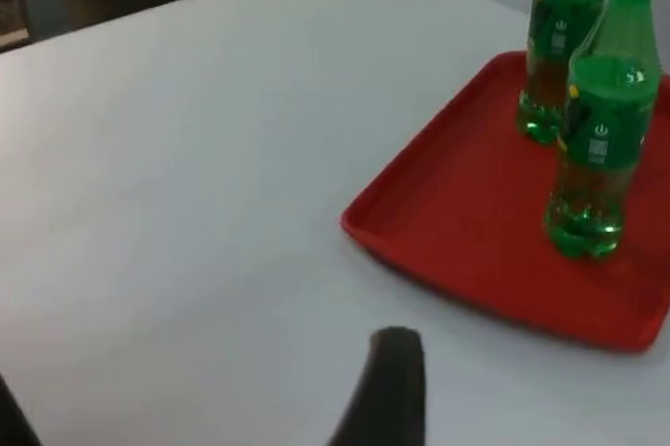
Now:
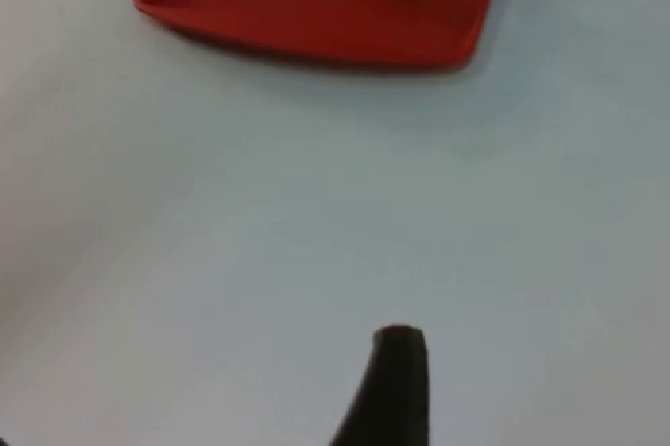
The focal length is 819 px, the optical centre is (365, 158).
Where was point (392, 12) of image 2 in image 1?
[577, 280]
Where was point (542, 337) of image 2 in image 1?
out of view
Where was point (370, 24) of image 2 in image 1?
[553, 288]
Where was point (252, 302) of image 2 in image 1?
out of view
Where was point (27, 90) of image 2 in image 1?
[236, 284]
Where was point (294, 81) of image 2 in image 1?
[473, 329]
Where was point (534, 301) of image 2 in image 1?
out of view
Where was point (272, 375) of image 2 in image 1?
out of view
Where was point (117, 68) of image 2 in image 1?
[316, 279]
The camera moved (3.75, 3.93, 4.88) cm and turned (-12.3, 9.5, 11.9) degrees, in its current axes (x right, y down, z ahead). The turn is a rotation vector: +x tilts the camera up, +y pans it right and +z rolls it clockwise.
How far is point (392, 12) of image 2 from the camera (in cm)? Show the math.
Same point in image 1: (577, 280)
Lens distortion: small
Corrected for the turn = (577, 280) rotated by (12.3, -9.5, -11.9) degrees = (439, 72)
Shift in y = 72 - 12 = 60 px
Pixels from centre = 72 - 158 = -86 px
Depth = (focal length * move down - pixels from centre * move ahead) / shift = (819 * 3.93 - (-86) * 4.88) / 60 = (3218.67 - (-419.68)) / 60 = 3638.35 / 60 = 60.6 cm
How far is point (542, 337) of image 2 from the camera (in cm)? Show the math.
Same point in image 1: out of view, so can't triangulate
Estimated depth ~ 42.7 cm
